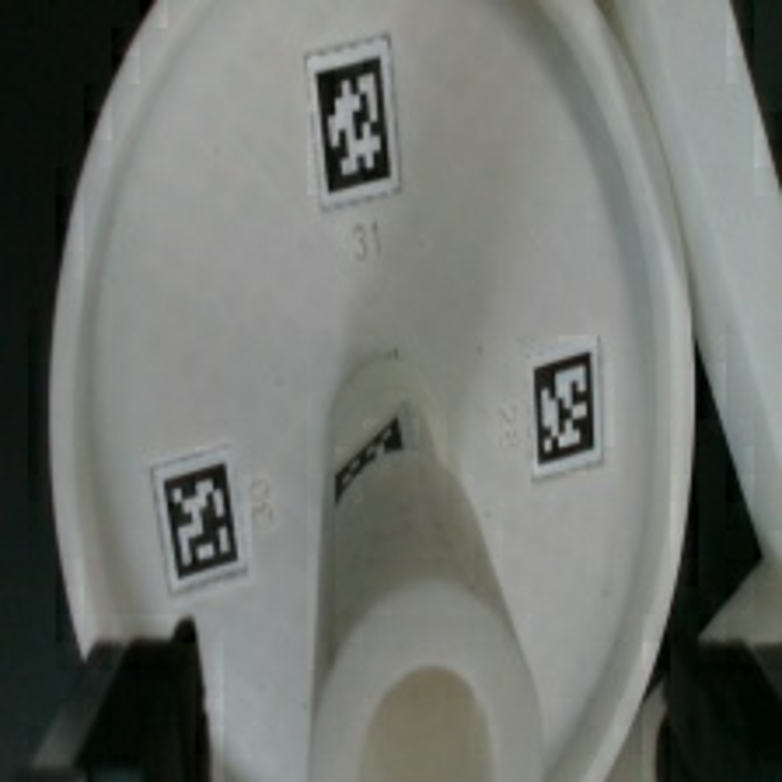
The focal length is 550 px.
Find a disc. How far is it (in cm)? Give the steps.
Position in the image: (455, 246)
Endpoints: (50, 391), (692, 391)
Apparent size = 692 - 50 = 642 px
Actual size ~ 19.5 cm
Depth = focal length * actual size / apparent size = 550 * 19.5 / 642 = 16.7 cm
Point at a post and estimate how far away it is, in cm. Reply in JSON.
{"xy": [420, 665], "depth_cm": 9.2}
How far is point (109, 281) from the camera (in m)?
0.17
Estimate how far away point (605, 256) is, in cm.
17.9
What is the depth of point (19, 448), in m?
0.18
